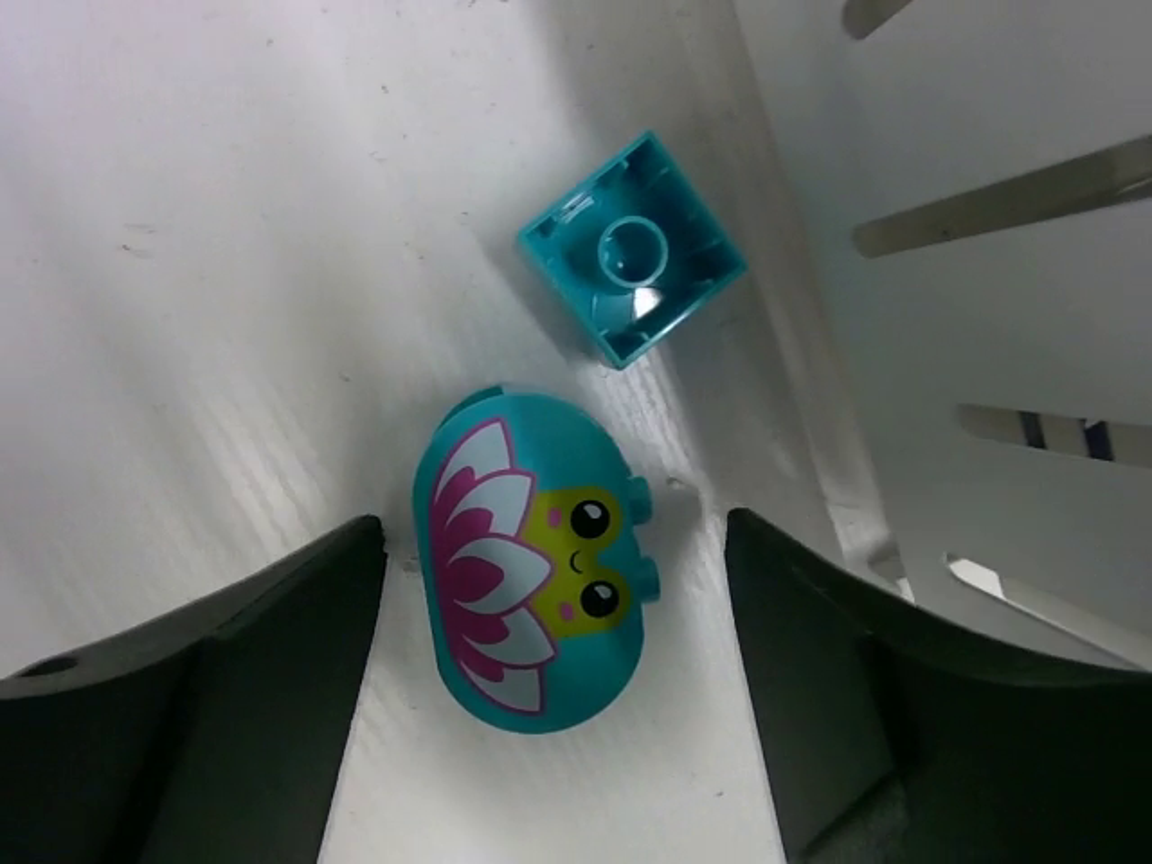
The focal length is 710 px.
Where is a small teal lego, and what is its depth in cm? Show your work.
Position in the image: (630, 247)
Opposite edges: (567, 302), (699, 199)
Size in pixels = √((699 − 567)² + (302 − 199)²) = 167 px
True size ≈ 3.1 cm
Depth = focal length × true size ÷ size in pixels = 710 × 3.1 ÷ 167 = 13.2 cm
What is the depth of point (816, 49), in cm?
11.3
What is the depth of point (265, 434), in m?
0.148
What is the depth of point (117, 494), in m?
0.146
